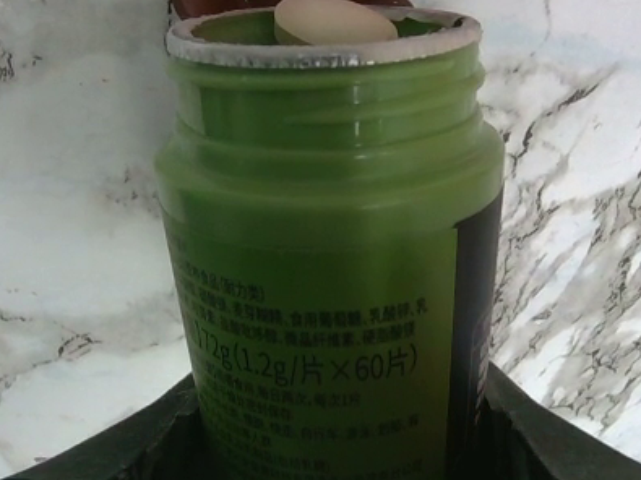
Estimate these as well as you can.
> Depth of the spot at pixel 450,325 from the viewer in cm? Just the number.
8.4
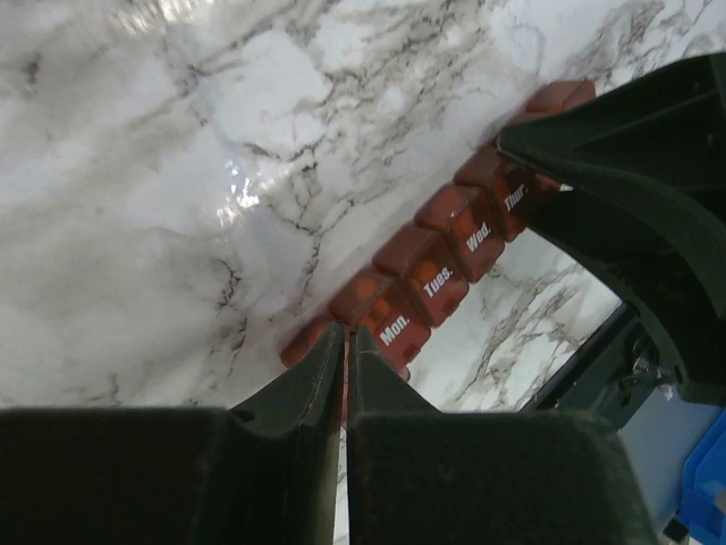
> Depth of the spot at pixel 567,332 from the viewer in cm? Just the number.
32.7
